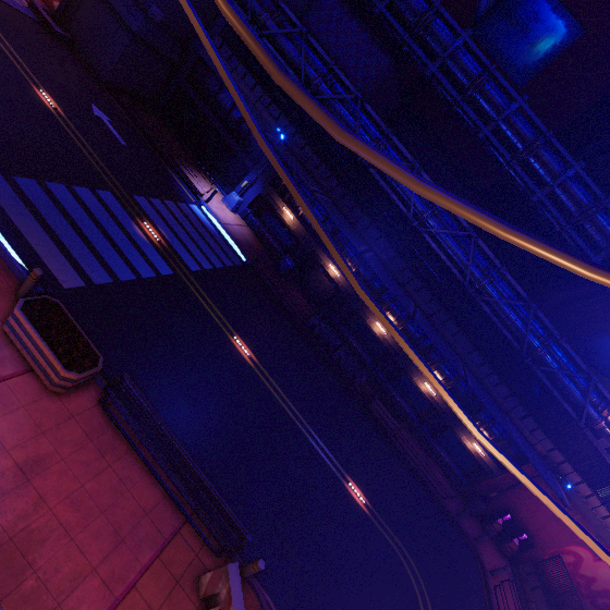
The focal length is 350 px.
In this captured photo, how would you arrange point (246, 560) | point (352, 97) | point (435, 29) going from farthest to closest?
point (435, 29) → point (352, 97) → point (246, 560)

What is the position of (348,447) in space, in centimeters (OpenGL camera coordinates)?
(206, -689, -1664)

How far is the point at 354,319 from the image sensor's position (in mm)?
24563

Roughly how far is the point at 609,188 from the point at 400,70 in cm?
2889

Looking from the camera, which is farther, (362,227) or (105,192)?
(362,227)

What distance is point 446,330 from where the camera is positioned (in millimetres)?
22307

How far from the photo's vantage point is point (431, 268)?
75.8 ft

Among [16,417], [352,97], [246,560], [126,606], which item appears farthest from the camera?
[352,97]

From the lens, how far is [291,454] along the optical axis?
43.0 ft

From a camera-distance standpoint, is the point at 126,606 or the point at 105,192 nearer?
the point at 126,606

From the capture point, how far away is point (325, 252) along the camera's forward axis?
2398 centimetres

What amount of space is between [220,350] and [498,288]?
16.3 meters

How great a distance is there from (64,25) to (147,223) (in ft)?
56.7

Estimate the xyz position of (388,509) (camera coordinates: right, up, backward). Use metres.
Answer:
(3.83, -9.46, -15.85)

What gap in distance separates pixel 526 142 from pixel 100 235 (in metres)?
23.4

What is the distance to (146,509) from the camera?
7.74 m

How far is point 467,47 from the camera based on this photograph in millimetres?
29496

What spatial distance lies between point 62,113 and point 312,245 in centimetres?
1476

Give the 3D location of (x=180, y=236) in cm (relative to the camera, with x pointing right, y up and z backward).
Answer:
(-618, 333, -1720)

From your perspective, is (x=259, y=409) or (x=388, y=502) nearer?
(x=259, y=409)

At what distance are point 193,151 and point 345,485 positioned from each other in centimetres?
2401

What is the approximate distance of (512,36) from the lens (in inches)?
1131

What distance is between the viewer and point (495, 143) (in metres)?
21.5
